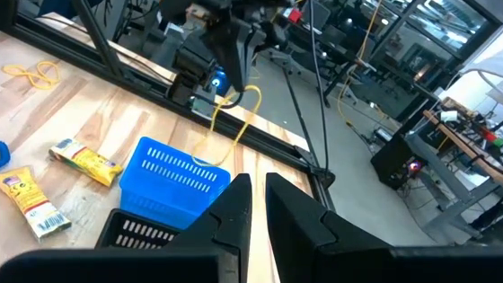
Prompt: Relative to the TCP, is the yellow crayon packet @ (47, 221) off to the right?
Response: no

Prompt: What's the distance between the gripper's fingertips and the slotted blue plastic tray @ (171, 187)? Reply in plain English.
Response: Measured at the fingertips, my distance to the slotted blue plastic tray is 15 in.

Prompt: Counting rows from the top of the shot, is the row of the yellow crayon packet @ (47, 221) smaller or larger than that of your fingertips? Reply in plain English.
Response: The row number is larger for the yellow crayon packet @ (47, 221).

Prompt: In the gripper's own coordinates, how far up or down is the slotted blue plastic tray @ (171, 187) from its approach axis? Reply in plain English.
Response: The up/down move of the end effector in its own frame that lines it up with the slotted blue plastic tray @ (171, 187) is 7 in down.

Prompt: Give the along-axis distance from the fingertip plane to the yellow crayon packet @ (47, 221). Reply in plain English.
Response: Projected onto the approach axis, the distance from the fingertips to the yellow crayon packet @ (47, 221) comes to 7 in.

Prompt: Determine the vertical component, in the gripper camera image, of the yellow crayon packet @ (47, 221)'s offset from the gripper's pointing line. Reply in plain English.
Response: From the hand camera's perspective, the yellow crayon packet @ (47, 221) is offset from the gripper centerline by 5 in down.

